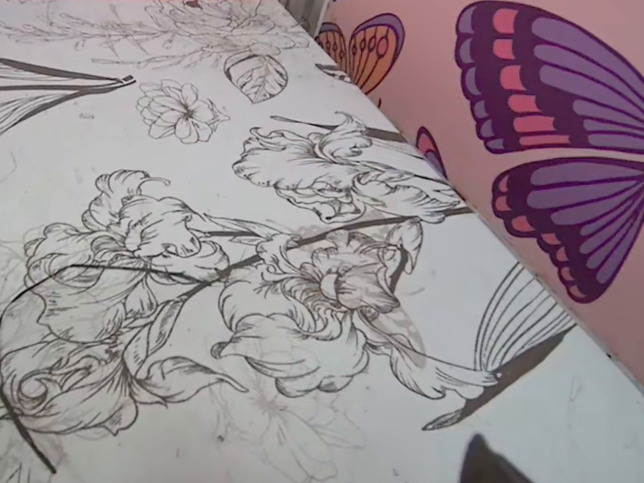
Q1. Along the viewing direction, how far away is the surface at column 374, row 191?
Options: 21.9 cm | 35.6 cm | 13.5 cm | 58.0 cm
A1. 35.6 cm

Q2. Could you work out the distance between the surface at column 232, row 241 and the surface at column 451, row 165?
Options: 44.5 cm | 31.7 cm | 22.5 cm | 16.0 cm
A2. 22.5 cm

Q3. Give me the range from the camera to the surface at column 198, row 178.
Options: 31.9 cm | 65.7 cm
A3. 31.9 cm

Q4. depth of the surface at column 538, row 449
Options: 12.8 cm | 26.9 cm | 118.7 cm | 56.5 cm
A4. 26.9 cm

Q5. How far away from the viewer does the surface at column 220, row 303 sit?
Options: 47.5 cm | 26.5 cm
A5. 26.5 cm

